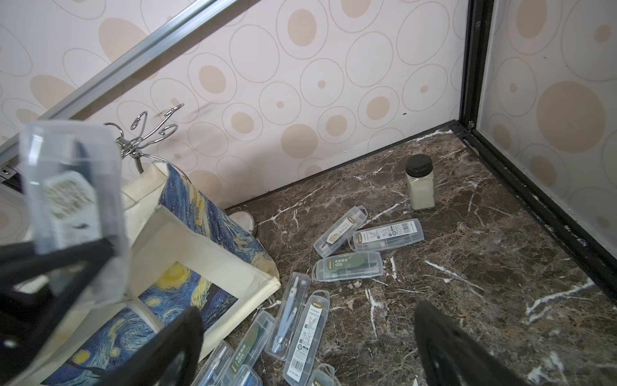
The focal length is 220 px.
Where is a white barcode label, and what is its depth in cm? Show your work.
Location: (406, 228)
Opposite edges: (359, 237), (415, 226)
Size in pixels = √((415 - 359)² + (237 - 226)²) = 57 px
Physical size ≈ 10.4 cm
Depth = focal length × physical size / size in pixels = 220 × 10.4 / 57 = 40.1 cm
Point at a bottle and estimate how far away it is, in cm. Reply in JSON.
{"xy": [418, 166], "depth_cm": 37.2}
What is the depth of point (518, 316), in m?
0.289
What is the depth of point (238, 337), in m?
0.433
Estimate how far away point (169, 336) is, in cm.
7.4
